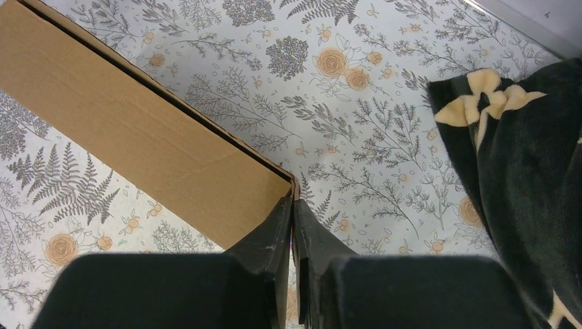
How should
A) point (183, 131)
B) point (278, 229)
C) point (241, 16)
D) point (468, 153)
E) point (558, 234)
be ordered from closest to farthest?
point (278, 229) → point (183, 131) → point (558, 234) → point (468, 153) → point (241, 16)

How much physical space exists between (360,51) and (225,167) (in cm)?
29.0

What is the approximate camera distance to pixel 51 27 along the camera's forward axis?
0.678ft

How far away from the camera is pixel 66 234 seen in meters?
0.38

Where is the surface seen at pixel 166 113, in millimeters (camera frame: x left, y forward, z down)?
(85, 198, -37)

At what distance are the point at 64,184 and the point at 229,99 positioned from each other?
246 millimetres

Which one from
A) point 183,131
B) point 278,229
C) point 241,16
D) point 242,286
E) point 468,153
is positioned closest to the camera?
point 242,286

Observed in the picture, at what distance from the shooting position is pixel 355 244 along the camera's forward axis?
367mm

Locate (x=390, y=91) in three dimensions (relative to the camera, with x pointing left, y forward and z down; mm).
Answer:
(-127, 389, -101)

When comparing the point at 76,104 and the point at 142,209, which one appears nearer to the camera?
the point at 76,104

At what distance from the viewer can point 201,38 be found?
1.335 ft

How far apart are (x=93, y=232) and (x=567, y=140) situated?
53.3 centimetres

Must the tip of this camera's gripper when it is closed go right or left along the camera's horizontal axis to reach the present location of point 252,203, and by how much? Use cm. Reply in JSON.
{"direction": "left", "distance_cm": 2.6}

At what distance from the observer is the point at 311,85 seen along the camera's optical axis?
394 millimetres

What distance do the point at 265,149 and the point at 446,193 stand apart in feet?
0.77

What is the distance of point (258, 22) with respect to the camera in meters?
0.41

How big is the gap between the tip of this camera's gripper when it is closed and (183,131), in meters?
0.10

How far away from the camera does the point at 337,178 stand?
1.239 feet

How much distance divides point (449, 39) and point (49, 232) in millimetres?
586

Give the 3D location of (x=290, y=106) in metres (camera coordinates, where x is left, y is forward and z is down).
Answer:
(0.004, 0.391, -0.081)

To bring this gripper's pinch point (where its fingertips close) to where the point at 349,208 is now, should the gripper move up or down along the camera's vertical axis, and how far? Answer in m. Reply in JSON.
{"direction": "down", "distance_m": 0.033}

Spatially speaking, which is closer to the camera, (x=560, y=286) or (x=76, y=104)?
(x=76, y=104)

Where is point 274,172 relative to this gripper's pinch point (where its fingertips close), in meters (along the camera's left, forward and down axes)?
(0.012, 0.041, -0.015)

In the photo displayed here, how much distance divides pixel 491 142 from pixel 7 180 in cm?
61.0

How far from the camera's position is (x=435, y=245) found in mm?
363

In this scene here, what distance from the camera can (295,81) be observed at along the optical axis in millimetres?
395
